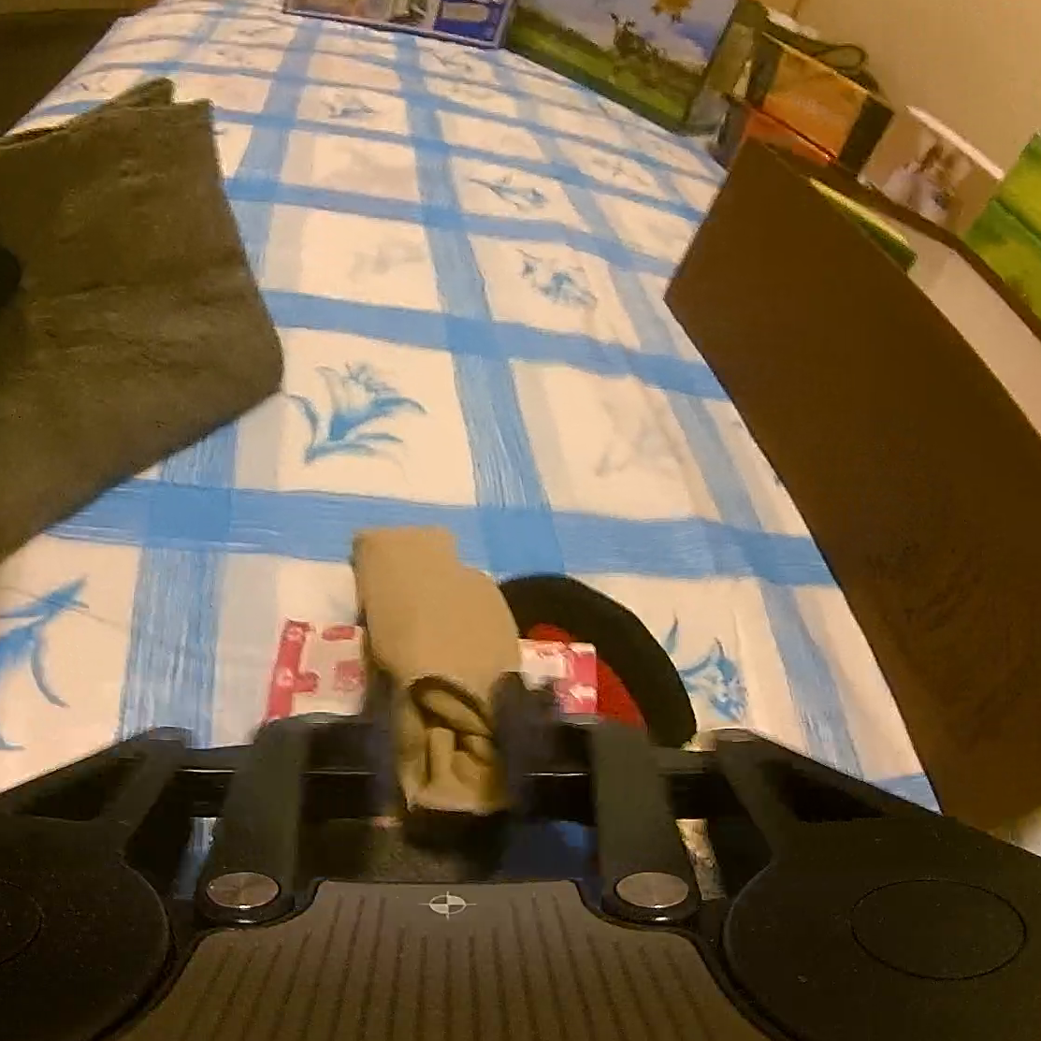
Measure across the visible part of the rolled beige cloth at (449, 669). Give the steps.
Actual size ≈ 3.0 cm
Opposite edges: (367, 679), (520, 661)
Size in pixels = √((520 − 367)² + (679 − 661)²) = 154 px
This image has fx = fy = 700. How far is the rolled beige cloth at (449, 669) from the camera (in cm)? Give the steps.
Distance = focal length × actual size ÷ size in pixels = 700 × 3.0 ÷ 154 = 13.6 cm
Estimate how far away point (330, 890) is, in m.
0.058
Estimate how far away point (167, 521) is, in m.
0.203
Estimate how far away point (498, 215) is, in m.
0.397
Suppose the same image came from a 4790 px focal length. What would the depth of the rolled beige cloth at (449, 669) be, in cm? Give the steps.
Distance = focal length × actual size ÷ size in pixels = 4790 × 3.0 ÷ 154 = 93.3 cm
